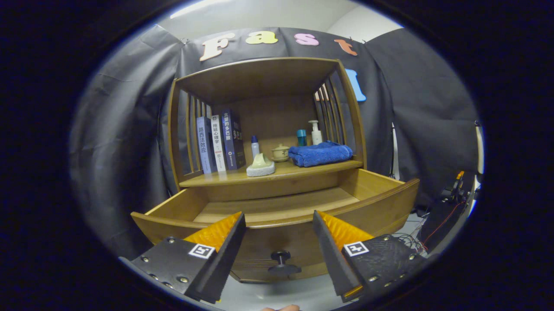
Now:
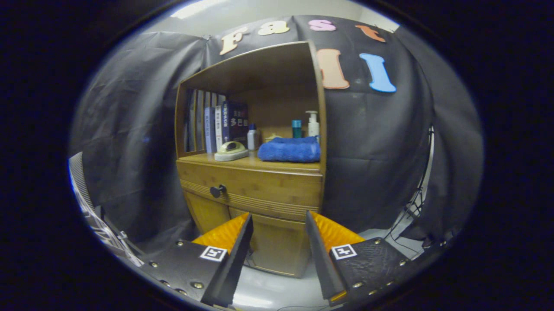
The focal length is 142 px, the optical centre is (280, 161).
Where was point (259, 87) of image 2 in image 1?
[250, 98]
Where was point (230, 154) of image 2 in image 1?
[271, 166]
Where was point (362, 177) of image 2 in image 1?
hidden
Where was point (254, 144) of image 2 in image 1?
hidden
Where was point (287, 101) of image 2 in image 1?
[281, 112]
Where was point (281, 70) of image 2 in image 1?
[289, 81]
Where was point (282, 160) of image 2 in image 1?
[326, 162]
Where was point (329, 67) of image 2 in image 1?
hidden
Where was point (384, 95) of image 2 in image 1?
[357, 104]
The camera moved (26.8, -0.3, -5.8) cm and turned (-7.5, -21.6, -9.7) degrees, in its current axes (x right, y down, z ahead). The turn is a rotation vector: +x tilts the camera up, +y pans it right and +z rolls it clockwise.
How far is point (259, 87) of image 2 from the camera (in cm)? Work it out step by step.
Match in image 1: (250, 98)
Lens distortion: too large to triangulate
Depth ~ 64.5 cm
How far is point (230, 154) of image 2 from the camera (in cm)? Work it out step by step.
Match in image 1: (271, 166)
Lens distortion: small
With the camera's turn undone = (271, 166) rotated by (7.5, 21.6, 9.7) degrees = (327, 150)
Parallax in x = 327 - 230 = 97 px
Pixels from centre = 327 - 280 = 47 px
Depth = (focal length * move right - pixels from centre * move ahead) / parallax = (142 * 26.8 - 47 * (-5.8)) / 97 = (3805.6 - (-272.6)) / 97 = 4078.2 / 97 = 42.0 cm
